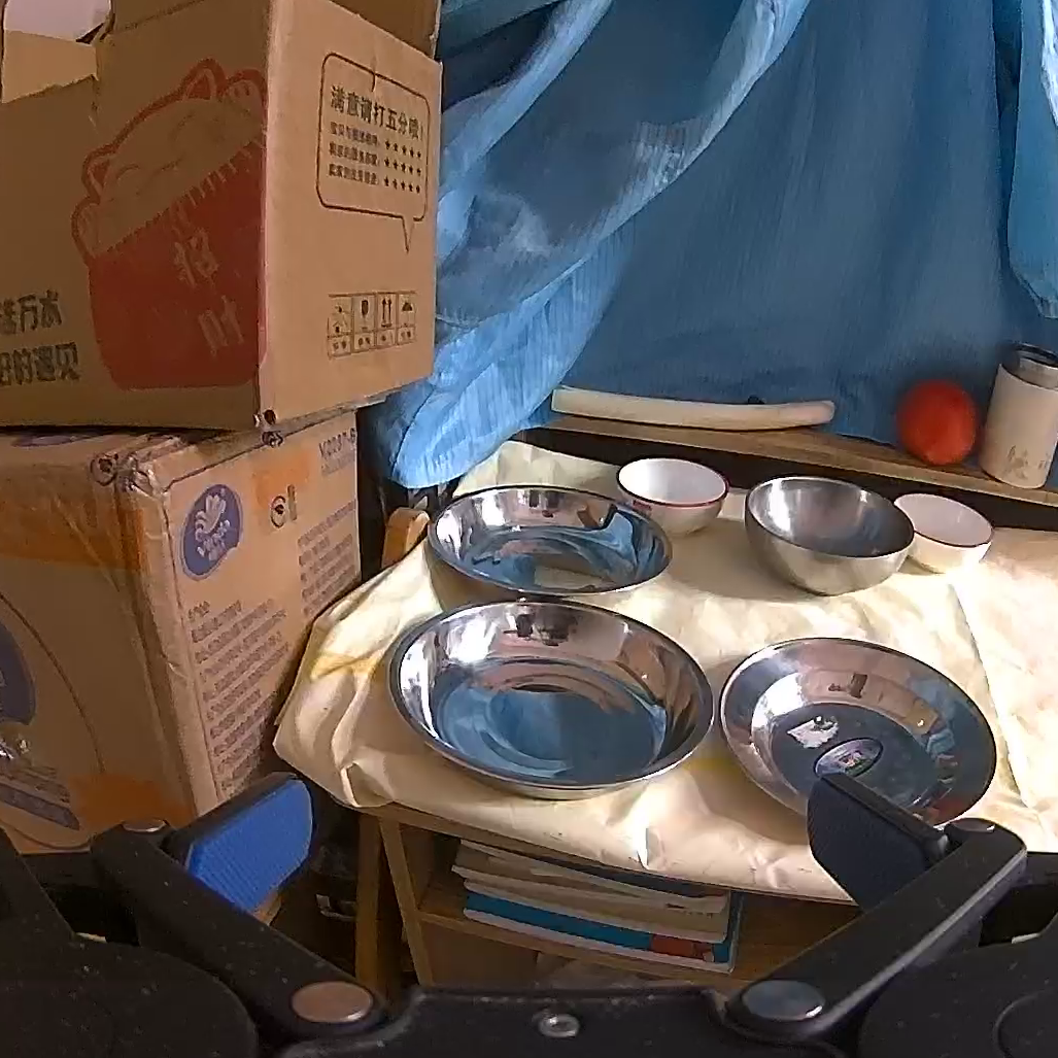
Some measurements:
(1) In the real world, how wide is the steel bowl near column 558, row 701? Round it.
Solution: 16 cm
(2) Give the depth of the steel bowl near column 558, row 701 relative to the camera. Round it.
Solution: 42 cm
